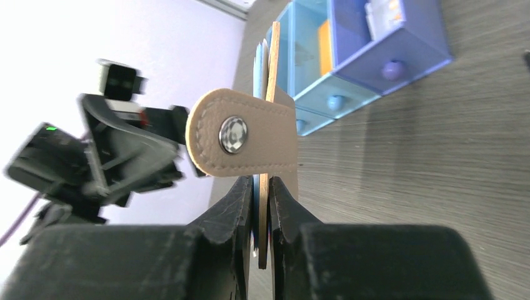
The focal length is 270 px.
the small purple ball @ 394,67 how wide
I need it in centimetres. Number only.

2

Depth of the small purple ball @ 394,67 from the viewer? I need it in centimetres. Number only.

24

